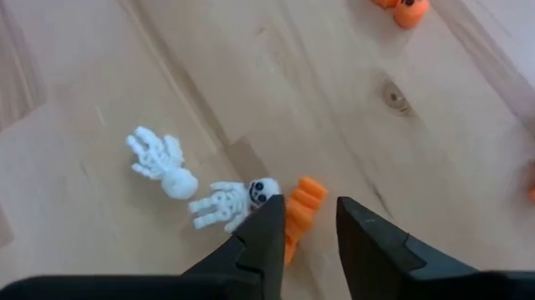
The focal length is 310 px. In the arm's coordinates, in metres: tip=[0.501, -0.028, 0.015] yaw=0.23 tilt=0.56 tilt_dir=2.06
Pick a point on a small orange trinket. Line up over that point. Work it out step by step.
Small orange trinket: at (302, 209)
Spot straight below the gripper: (317, 212)
Error right in the picture ≈ -0.006 m
Error up in the picture ≈ 0.001 m
Picture right, in the arm's axes = (cos(yaw), sin(yaw)) = (cos(0.23), sin(0.23)) = (0.974, 0.228)
Picture up, in the arm's axes = (-sin(yaw), cos(yaw)) = (-0.228, 0.974)
Move = error right × picture right + error up × picture up = -0.006 × (0.974, 0.228) + 0.001 × (-0.228, 0.974) = (-0.006, 0.000) m
Target = tip + move = (0.501, -0.028) + (-0.006, 0.000) = (0.495, -0.028) m
Length of the move = √((-0.006)² + 0.000²) = 0.006 m
Lined up already (within 0.02 m)? 0.006 < 0.02, so yes
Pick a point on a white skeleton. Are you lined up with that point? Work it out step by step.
White skeleton: at (230, 202)
Spot straight below the gripper: (317, 212)
Error right in the picture ≈ -0.033 m
Error up in the picture ≈ 0.004 m
Picture right, in the arm's axes = (cos(yaw), sin(yaw)) = (cos(0.23), sin(0.23)) = (0.974, 0.228)
Picture up, in the arm's axes = (-sin(yaw), cos(yaw)) = (-0.228, 0.974)
Move = error right × picture right + error up × picture up = -0.033 × (0.974, 0.228) + 0.004 × (-0.228, 0.974) = (-0.033, -0.004) m
Target = tip + move = (0.501, -0.028) + (-0.033, -0.004) = (0.468, -0.032) m
Length of the move = √((-0.033)² + (-0.004)²) = 0.033 m
Lined up (within 0.02 m)? 0.033 ≥ 0.02, so no
